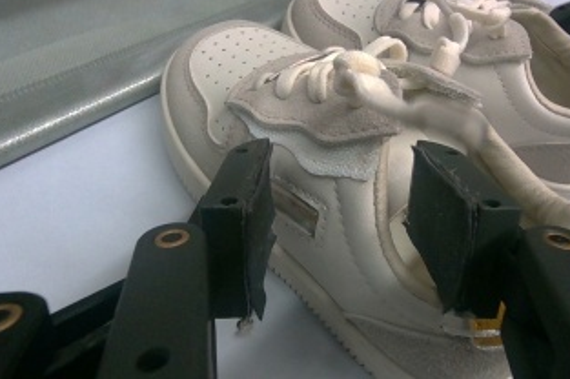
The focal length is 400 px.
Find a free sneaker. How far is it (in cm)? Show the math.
Location: (254, 86)
Edges: (280, 274), (467, 88)
Apparent span = sqrt((467 - 280)^2 + (274 - 88)^2) = 264 px
True span ≈ 8.0 cm
Distance = focal length * true span / apparent span = 400 * 8.0 / 264 = 12.1 cm
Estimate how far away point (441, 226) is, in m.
0.084
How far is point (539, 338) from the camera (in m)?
0.061
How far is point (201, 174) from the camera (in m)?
0.126
